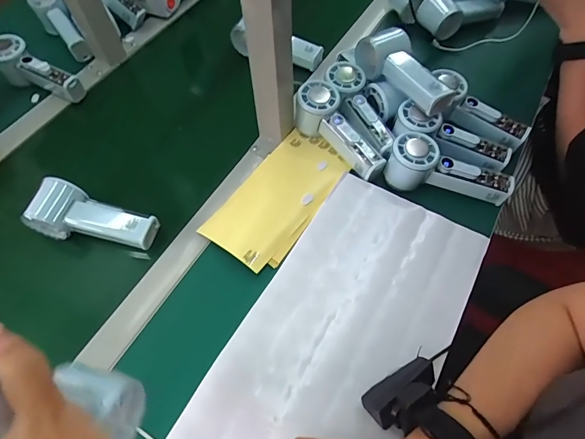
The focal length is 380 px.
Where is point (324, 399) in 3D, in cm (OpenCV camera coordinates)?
(3.1, 17.2, 36.0)

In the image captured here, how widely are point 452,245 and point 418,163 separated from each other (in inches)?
4.21

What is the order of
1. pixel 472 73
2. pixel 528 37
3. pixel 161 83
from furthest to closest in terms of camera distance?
pixel 161 83, pixel 472 73, pixel 528 37

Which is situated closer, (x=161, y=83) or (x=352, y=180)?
(x=352, y=180)

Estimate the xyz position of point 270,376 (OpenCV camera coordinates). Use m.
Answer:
(-0.022, 0.155, 0.370)

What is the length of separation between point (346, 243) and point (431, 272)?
10.2cm

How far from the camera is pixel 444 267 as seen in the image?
1.419 feet

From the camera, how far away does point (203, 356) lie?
1.356ft

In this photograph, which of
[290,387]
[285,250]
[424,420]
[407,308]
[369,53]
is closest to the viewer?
[424,420]

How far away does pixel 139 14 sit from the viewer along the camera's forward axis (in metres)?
0.667

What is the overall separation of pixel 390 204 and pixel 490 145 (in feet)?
0.531

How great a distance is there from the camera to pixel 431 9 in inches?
25.81

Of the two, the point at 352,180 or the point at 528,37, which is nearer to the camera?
the point at 352,180

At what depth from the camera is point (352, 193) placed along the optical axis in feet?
1.589

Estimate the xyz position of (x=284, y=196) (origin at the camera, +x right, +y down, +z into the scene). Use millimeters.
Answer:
(-10, -29, 478)

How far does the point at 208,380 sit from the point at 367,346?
16.3cm

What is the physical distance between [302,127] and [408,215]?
19.2 centimetres

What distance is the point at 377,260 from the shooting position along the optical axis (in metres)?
0.439

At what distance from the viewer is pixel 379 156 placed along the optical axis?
1.603 feet

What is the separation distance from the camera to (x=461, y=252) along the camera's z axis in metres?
0.444

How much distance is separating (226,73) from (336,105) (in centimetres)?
42.1

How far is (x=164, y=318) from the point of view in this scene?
0.415 metres
